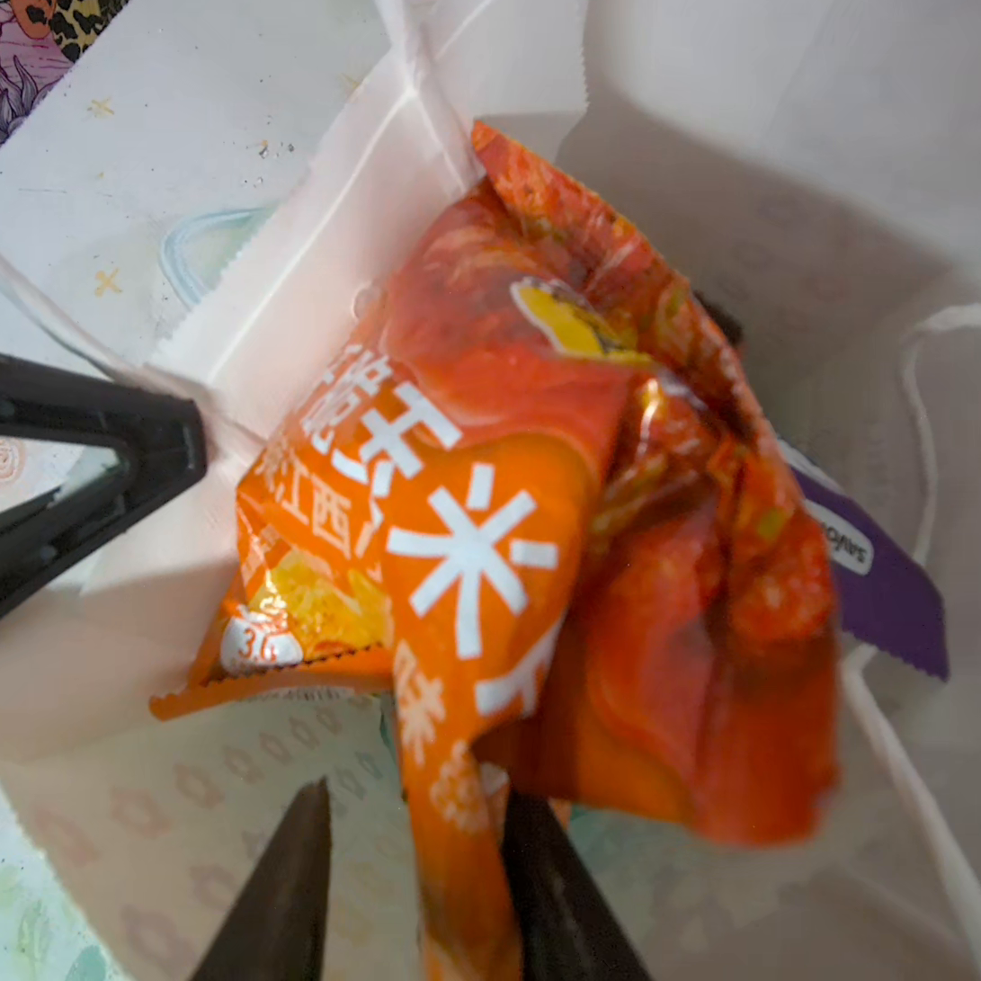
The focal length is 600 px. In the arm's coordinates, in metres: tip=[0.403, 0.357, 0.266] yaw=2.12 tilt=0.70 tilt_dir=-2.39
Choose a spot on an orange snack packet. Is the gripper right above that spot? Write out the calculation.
Orange snack packet: at (530, 537)
Going straight down, the gripper lands at: (407, 821)
Gap right in the image ≈ 0.020 m
Gap up in the image ≈ 0.038 m
Image right, in the arm's axes = (cos(yaw), sin(yaw)) = (cos(2.12), sin(2.12)) = (-0.522, 0.853)
Image up, in the arm's axes = (-sin(yaw), cos(yaw)) = (-0.853, -0.522)
Move = gap right × image right + gap up × image up = 0.020 × (-0.522, 0.853) + 0.038 × (-0.853, -0.522) = (-0.043, -0.003) m
Target = tip + move = (0.403, 0.357) + (-0.043, -0.003) = (0.360, 0.354) m
Distance to move = √((-0.043)² + (-0.003)²) = 0.043 m
Lined up (within 0.02 m)? 0.043 ≥ 0.02, so no
